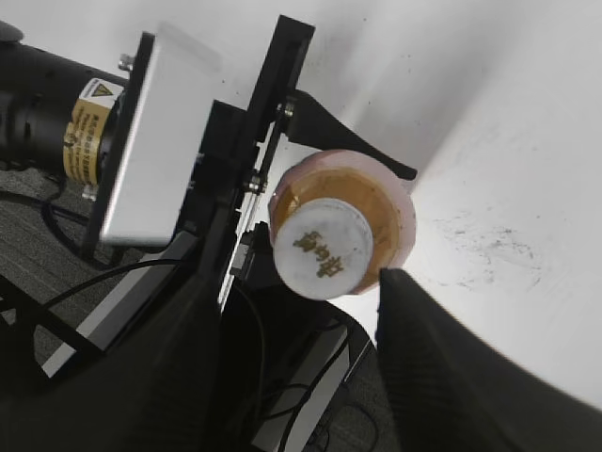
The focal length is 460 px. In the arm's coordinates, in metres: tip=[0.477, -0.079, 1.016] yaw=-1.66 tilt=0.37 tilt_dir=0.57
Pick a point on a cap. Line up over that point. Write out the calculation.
Cap: pixel (322, 247)
Going straight down, the gripper lands at: (313, 282)
Error right in the image ≈ 0.003 m
Error up in the image ≈ 0.011 m
Image right, in the arm's axes = (cos(yaw), sin(yaw)) = (cos(-1.66), sin(-1.66)) = (-0.089, -0.996)
Image up, in the arm's axes = (-sin(yaw), cos(yaw)) = (0.996, -0.089)
Move = error right * image right + error up * image up = 0.003 * (-0.089, -0.996) + 0.011 * (0.996, -0.089) = (0.011, -0.004) m
New position = tip + move = (0.477, -0.079) + (0.011, -0.004) = (0.488, -0.083) m
Distance to move = sqrt(0.011^2 + (-0.004)^2) = 0.012 m
Lined up to begin with (within 0.02 m)? 0.012 < 0.02, so yes
